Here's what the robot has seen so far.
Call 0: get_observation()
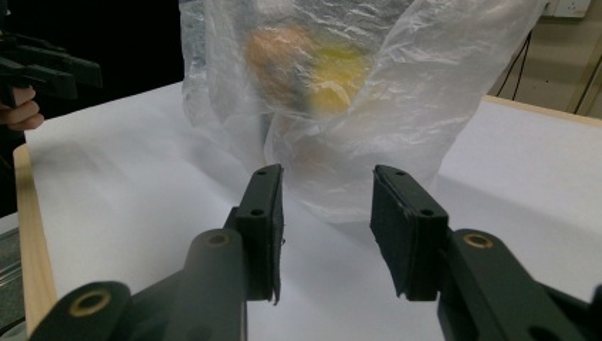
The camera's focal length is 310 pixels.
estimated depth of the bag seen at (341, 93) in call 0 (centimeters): 22.2
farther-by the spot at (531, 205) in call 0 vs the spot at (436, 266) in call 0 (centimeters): 18.4
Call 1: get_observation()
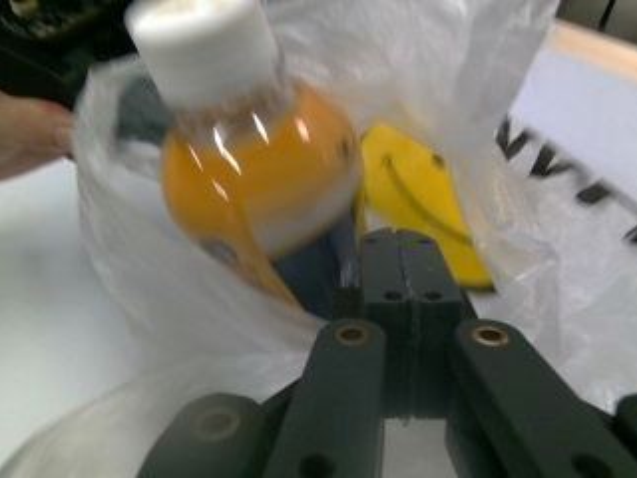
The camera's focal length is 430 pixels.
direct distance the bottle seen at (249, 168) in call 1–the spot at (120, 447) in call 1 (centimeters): 19.0
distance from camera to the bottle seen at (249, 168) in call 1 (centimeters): 8.6
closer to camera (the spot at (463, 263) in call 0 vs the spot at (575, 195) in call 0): spot at (463, 263) in call 0
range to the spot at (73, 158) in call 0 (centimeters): 39.2
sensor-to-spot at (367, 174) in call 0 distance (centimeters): 17.6
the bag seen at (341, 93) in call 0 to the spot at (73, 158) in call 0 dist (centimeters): 36.5
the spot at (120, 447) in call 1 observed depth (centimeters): 21.5
